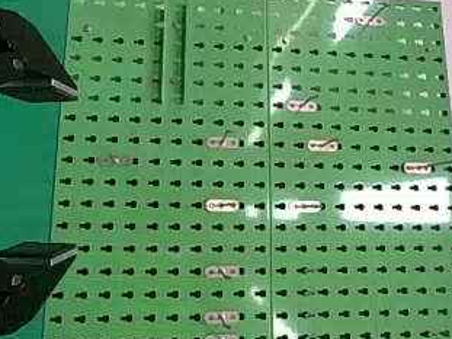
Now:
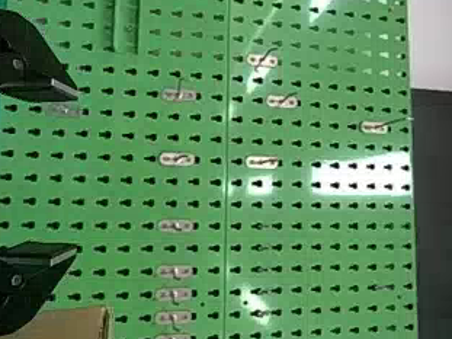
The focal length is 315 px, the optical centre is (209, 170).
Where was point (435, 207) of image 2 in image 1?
out of view
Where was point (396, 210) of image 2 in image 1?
[445, 252]
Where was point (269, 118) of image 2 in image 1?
[310, 162]
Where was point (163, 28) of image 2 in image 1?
[206, 79]
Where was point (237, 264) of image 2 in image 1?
[284, 309]
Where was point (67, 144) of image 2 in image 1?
[118, 193]
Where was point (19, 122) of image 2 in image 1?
[74, 173]
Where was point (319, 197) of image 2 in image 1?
[363, 240]
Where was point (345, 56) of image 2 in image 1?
[383, 97]
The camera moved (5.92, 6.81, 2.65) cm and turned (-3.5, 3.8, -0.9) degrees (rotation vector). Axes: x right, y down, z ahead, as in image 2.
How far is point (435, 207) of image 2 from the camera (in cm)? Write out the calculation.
In image 1: out of view, so can't triangulate
Depth by eye ≈ 95.7 cm
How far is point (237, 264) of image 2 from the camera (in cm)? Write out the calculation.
In image 1: (284, 309)
Lens distortion: small
With the camera's turn undone = (284, 309) rotated by (3.5, -3.8, 0.9) degrees = (259, 286)
Shift in x = 259 - 237 = 22 px
Pixels from centre = 259 - 209 = 50 px
Depth = (focal length * move right - pixels from centre * move ahead) / shift = (315 * 5.92 - 50 * 2.65) / 22 = (1864.8 - 132.5) / 22 = 1732.3 / 22 = 78.7 cm
